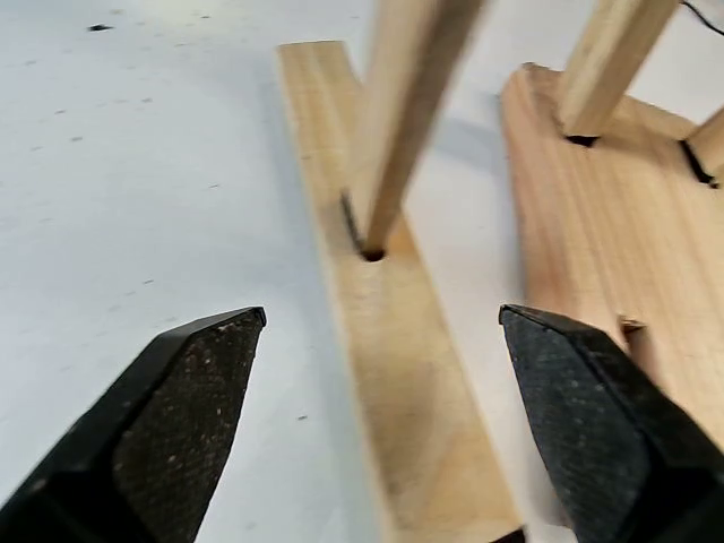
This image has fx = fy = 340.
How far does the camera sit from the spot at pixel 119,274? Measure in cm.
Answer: Estimated at 11.5 cm.
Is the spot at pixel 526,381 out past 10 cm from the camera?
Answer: Nope.
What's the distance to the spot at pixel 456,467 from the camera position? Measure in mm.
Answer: The camera is 97 mm from the spot at pixel 456,467.
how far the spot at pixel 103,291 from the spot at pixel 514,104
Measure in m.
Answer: It comes to 0.216 m.
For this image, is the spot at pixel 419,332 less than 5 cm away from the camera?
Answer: Nope.
